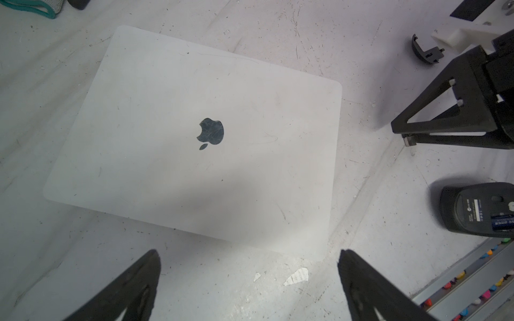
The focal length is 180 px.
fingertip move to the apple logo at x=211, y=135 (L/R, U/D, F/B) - left 5 centimetres; up 1 centimetre; forward 14 centimetres
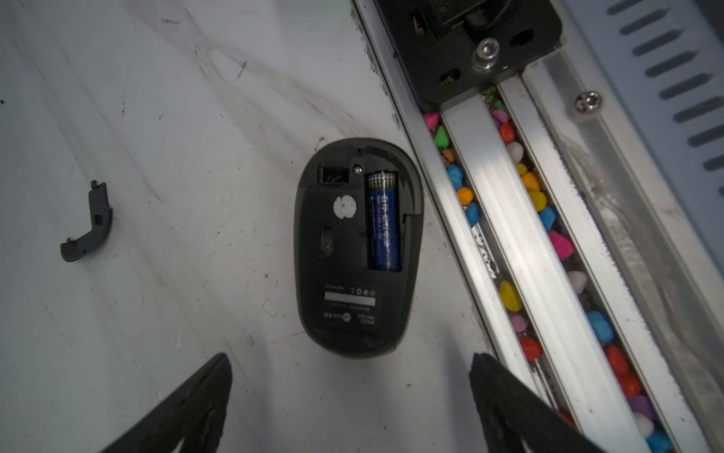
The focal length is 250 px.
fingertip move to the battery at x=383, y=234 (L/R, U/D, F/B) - right 1 centimetre; up 3 centimetres; forward 4 centimetres
